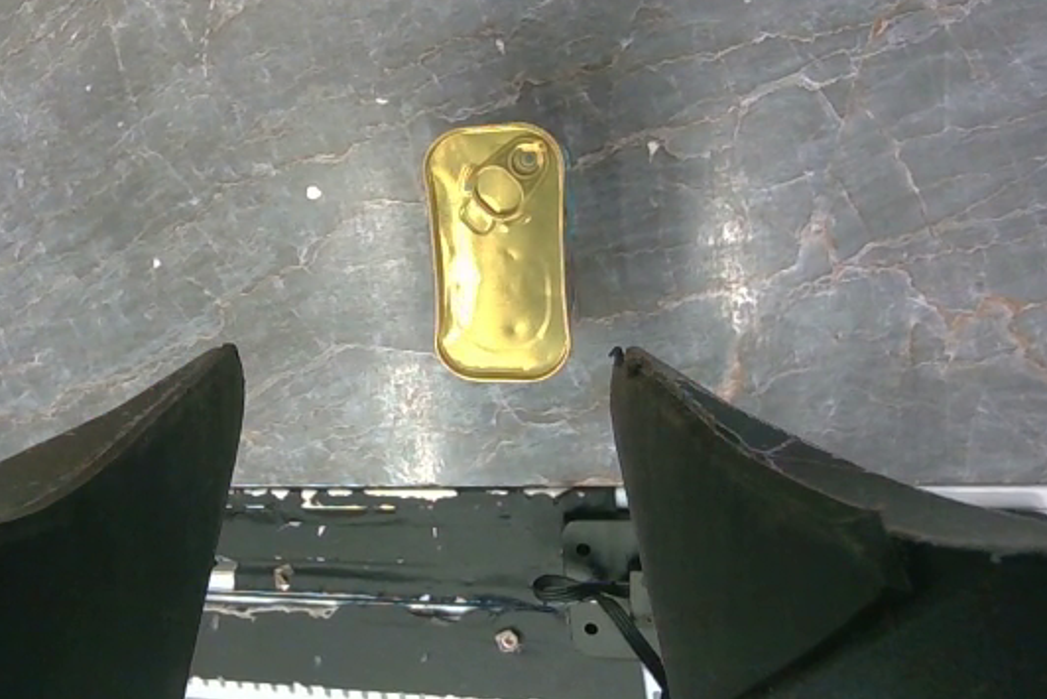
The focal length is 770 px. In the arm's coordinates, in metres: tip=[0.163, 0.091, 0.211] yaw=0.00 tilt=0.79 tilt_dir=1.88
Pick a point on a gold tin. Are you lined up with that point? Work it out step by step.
Gold tin: at (496, 176)
Going straight down, the gripper lands at: (541, 274)
Gap right in the picture ≈ -0.018 m
Gap up in the picture ≈ 0.038 m
Picture right, in the arm's axes = (cos(yaw), sin(yaw)) = (cos(0.00), sin(0.00)) = (1.000, 0.000)
Picture up, in the arm's axes = (-sin(yaw), cos(yaw)) = (0.000, 1.000)
Move = gap right × picture right + gap up × picture up = -0.018 × (1.000, 0.000) + 0.038 × (0.000, 1.000) = (-0.018, 0.038) m
New position = tip + move = (0.163, 0.091) + (-0.018, 0.038) = (0.145, 0.129) m
Distance to move = √((-0.018)² + 0.038²) = 0.042 m
Lined up (within 0.02 m)? 0.042 ≥ 0.02, so no
